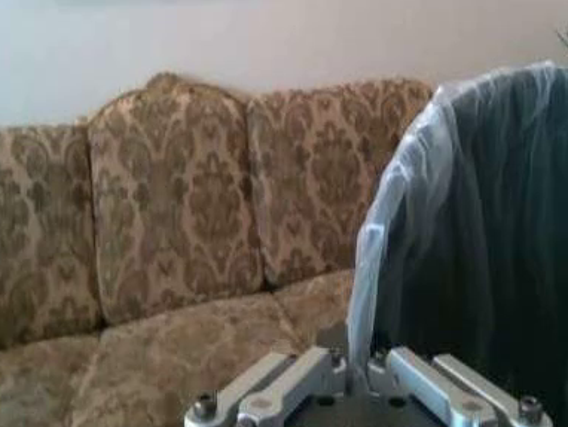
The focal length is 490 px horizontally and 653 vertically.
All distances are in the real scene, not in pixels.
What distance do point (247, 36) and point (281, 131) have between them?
0.42 meters

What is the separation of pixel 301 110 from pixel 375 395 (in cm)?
157.0

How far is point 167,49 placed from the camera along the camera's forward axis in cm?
188.6

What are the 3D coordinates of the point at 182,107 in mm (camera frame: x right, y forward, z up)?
(-347, 1676, 273)

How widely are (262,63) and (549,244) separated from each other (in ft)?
5.88

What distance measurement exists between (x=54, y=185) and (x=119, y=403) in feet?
2.29

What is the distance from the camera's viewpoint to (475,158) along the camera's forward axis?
0.783ft

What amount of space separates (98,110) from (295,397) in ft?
5.77

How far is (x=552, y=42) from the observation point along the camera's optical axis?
7.388 feet

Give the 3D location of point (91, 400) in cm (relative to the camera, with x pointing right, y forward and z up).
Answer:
(-43.7, 115.6, -31.9)

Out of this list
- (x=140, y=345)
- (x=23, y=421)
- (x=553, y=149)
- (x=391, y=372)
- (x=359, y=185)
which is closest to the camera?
(x=391, y=372)

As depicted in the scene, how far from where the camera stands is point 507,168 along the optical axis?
24.5 cm

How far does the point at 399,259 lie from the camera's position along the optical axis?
224mm

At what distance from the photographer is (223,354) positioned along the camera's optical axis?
3.997 feet

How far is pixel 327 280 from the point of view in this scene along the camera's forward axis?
1.64 m

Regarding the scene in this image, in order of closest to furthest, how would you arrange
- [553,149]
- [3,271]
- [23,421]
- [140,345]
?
1. [553,149]
2. [23,421]
3. [140,345]
4. [3,271]

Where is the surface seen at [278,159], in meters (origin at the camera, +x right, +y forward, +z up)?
(-0.018, 1.699, 0.143)

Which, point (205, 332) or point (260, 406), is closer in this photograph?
point (260, 406)

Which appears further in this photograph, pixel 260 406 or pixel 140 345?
pixel 140 345

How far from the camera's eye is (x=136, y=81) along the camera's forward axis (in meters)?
1.87

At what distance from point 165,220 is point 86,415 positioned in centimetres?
61.4

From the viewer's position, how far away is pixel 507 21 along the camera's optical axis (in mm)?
2187
